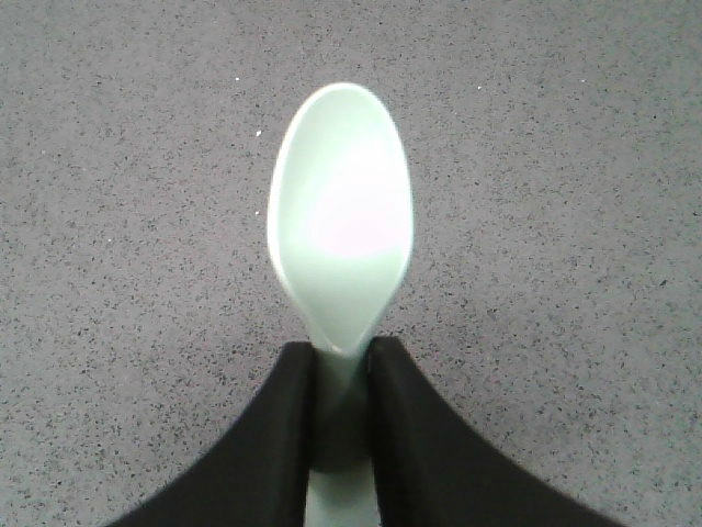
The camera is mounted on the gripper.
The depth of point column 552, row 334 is 0.39 meters.
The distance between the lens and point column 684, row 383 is 0.37 meters.
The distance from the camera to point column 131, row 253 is 0.42 meters.
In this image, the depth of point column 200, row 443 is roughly 0.36 meters.
